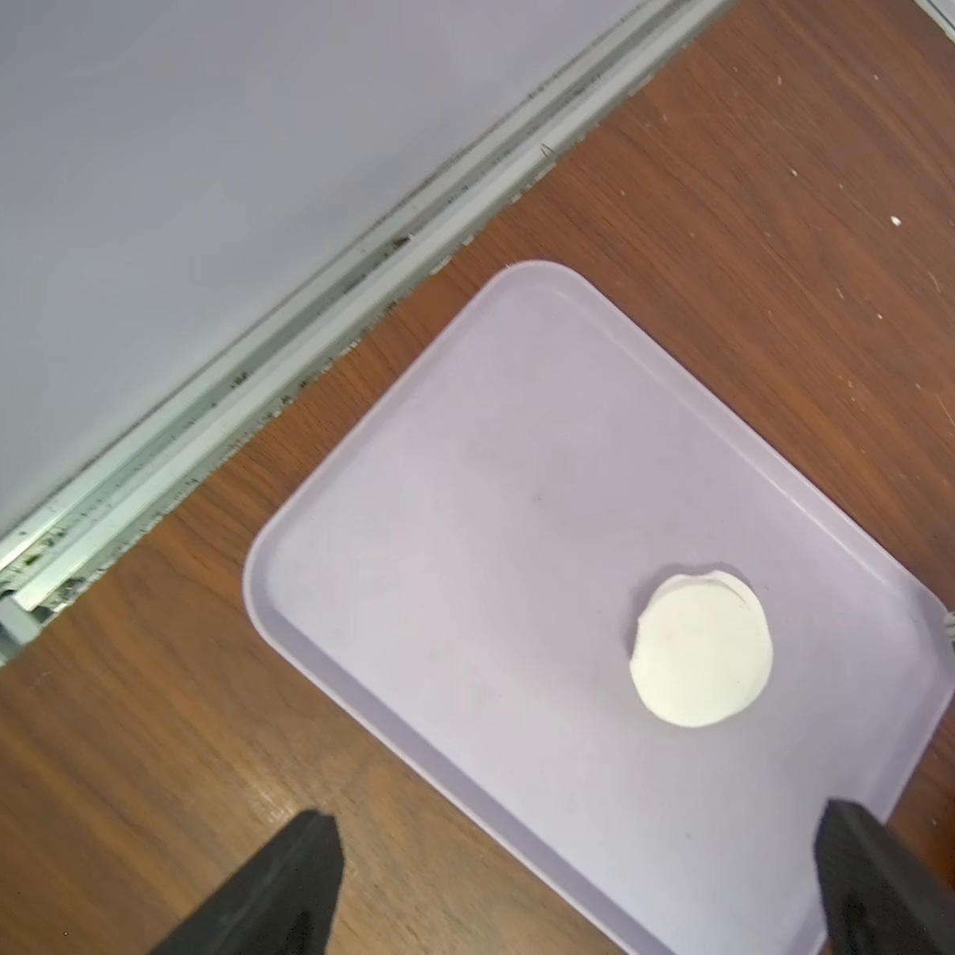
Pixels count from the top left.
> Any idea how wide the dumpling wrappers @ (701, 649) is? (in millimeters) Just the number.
76
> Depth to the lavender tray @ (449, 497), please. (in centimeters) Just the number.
27.0
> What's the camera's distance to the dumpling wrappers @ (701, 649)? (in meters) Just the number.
0.271
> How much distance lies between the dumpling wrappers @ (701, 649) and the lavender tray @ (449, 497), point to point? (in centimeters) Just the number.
14.6
